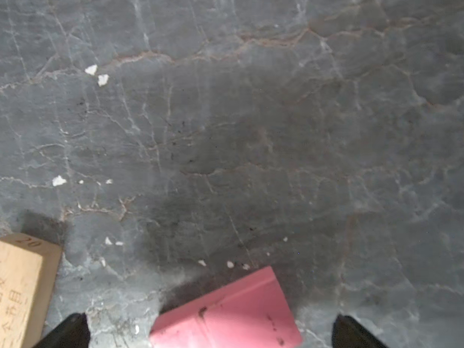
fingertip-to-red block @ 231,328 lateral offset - 0.7cm right
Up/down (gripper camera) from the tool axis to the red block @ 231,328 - Down
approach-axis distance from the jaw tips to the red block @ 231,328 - 0.7cm
